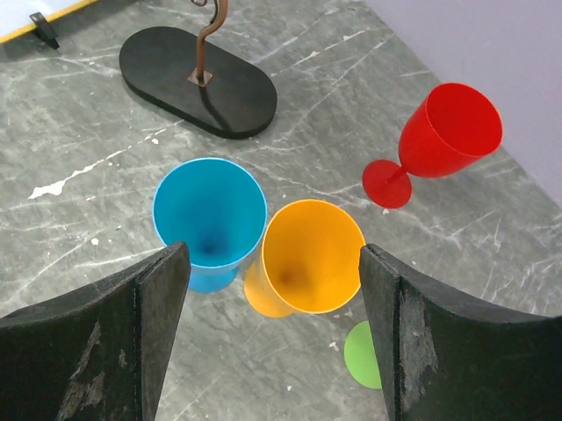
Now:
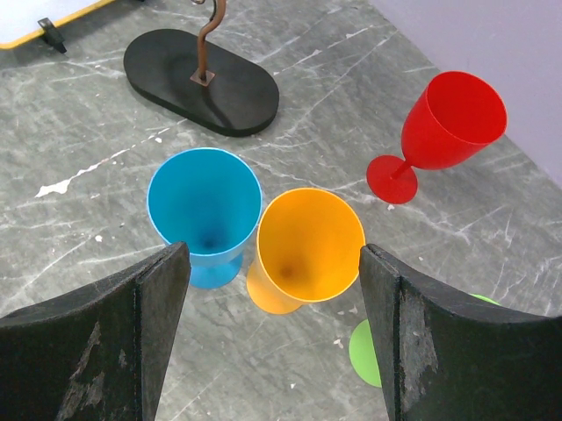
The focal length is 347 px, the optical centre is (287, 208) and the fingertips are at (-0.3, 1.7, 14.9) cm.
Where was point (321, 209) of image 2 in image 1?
[322, 218]
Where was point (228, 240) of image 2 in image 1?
[229, 247]
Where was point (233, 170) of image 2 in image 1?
[236, 180]
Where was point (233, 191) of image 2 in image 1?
[235, 199]
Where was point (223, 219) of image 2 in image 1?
[224, 226]
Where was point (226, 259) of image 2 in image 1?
[228, 269]
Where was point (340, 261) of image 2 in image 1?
[340, 269]
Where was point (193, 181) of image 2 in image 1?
[195, 190]
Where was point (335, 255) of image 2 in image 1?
[334, 262]
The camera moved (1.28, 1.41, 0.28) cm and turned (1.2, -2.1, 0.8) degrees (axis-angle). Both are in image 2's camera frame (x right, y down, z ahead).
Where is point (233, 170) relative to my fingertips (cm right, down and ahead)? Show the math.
In image 1: (236, 180)
Lens distortion: small
Without the rotation = (236, 180) rotated by (-1.2, 2.1, -0.8) degrees = (249, 188)
Disparity in y = 188 - 170 = 18 px
Pixels from centre = 188 - 208 = -20 px
Depth = (focal length * move down - pixels from centre * move ahead) / disparity = (347 * 1.41 - (-20) * 0.28) / 18 = (489.27 - (-5.6)) / 18 = 494.87 / 18 = 27.5 cm
Right of the camera = (x - centre x) * depth / focal length = (233 - 287) * 27.5 / 347 = -4.3 cm
Down from the camera = (y - centre y) * depth / focal length = (170 - 208) * 27.5 / 347 = -3.0 cm
Offset = (right, down, depth) - fingertips = (-4.3, -3.0, 27.5) - (-0.3, 1.7, 14.9) = (-4.0, -4.7, 12.6) cm
Would the fingertips close on that exact spot? no
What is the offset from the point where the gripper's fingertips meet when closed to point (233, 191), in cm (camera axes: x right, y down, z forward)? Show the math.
In image 1: (235, 199)
Lens distortion: small
Without the rotation = (235, 199) rotated by (-1.2, 2.1, -0.8) degrees = (248, 207)
Disparity in y = 207 - 191 = 16 px
Pixels from centre = 207 - 208 = -1 px
Depth = (focal length * move down - pixels from centre * move ahead) / disparity = (347 * 1.41 - (-1) * 0.28) / 16 = (489.27 - (-0.28)) / 16 = 489.55 / 16 = 30.6 cm
Right of the camera = (x - centre x) * depth / focal length = (233 - 287) * 30.6 / 347 = -4.8 cm
Down from the camera = (y - centre y) * depth / focal length = (191 - 208) * 30.6 / 347 = -1.5 cm
Offset = (right, down, depth) - fingertips = (-4.8, -1.5, 30.6) - (-0.3, 1.7, 14.9) = (-4.5, -3.2, 15.7) cm
Would the fingertips close on that exact spot? no
